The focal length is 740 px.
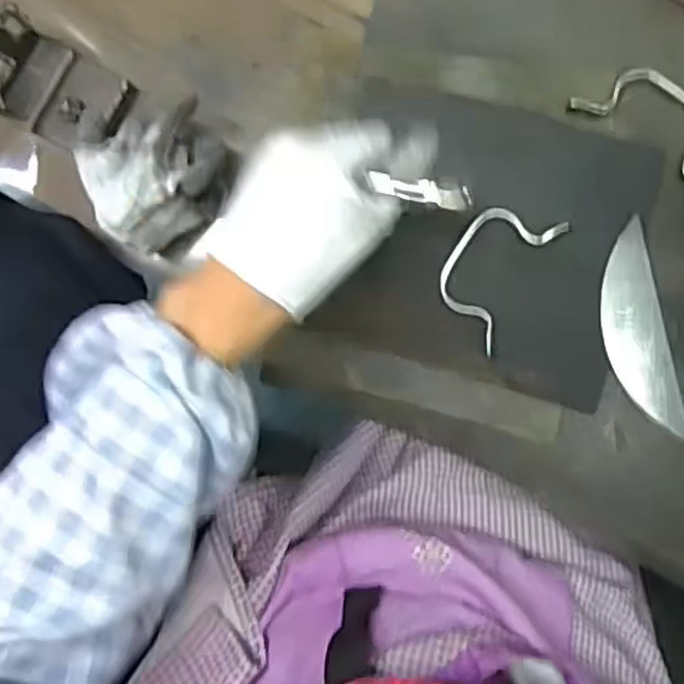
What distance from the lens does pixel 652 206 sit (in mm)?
464

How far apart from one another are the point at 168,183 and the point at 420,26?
0.206 metres

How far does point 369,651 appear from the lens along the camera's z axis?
440 mm

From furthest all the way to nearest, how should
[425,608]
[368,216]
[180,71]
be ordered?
[180,71] → [425,608] → [368,216]

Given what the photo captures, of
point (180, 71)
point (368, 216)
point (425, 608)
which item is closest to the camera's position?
point (368, 216)

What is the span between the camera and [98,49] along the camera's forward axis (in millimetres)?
528

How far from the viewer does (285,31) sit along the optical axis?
510 mm

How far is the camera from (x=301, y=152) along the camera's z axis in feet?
1.154

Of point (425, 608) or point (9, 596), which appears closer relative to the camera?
point (9, 596)

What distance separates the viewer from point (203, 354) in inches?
13.79

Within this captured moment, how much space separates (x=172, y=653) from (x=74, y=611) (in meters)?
0.140

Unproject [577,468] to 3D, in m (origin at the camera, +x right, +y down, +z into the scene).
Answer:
(0.154, 0.078, 0.485)

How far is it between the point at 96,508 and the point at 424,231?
25.0 centimetres

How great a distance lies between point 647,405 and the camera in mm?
475

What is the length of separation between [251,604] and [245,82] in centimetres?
34.6

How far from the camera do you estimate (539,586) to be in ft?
1.669

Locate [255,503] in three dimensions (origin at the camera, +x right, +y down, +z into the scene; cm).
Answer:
(-5.8, 10.8, 54.3)

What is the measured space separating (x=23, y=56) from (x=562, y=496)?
469 millimetres

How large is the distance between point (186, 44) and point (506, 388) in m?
0.335

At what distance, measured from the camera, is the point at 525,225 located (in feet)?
1.520

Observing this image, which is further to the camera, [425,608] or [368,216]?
[425,608]

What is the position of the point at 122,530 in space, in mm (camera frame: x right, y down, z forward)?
(-99, 83, 362)

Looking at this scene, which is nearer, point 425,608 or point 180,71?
point 425,608
